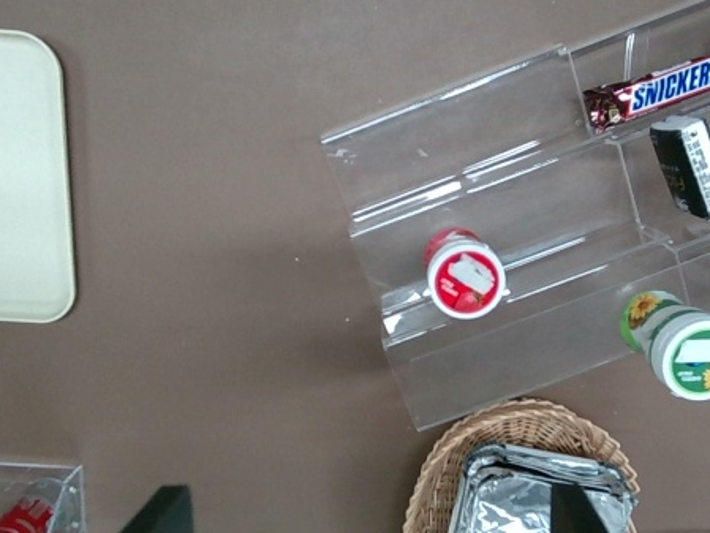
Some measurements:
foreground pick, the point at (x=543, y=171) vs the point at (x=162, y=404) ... the point at (x=543, y=171)
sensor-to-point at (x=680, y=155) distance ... 42.3 cm
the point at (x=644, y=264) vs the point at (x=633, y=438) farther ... the point at (x=633, y=438)
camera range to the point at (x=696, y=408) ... 58.8 cm
